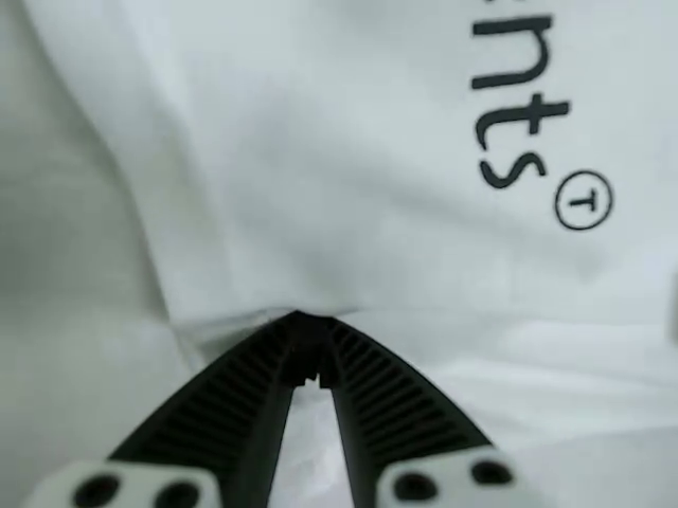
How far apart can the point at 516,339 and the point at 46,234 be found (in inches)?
5.69

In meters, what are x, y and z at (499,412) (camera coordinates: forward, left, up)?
(0.177, -0.059, -0.059)

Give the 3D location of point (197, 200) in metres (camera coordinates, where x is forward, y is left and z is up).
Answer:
(0.128, 0.038, 0.014)

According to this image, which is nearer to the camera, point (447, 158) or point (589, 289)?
point (447, 158)

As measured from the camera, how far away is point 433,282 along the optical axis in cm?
15.2

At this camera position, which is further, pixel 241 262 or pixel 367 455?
pixel 241 262

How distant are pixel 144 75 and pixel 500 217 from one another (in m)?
0.10

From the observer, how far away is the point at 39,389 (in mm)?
126

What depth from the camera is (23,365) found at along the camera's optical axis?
4.79 inches

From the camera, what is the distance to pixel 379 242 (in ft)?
0.47

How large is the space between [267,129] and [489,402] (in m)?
0.12

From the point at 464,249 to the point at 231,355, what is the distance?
0.250 ft

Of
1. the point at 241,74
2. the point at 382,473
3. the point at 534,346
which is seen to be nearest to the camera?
the point at 382,473

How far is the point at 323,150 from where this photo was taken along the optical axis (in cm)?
12.7

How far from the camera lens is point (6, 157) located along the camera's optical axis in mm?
99

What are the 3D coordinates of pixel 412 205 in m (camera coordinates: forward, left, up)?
(0.139, -0.022, 0.014)

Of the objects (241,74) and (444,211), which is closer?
(241,74)

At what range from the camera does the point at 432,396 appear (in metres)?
0.11

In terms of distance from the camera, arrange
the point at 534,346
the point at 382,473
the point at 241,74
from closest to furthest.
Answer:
the point at 382,473
the point at 241,74
the point at 534,346

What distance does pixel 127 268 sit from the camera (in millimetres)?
117

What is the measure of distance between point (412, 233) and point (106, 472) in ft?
0.32

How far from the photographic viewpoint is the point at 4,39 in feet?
0.33

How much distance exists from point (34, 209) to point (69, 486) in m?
0.06
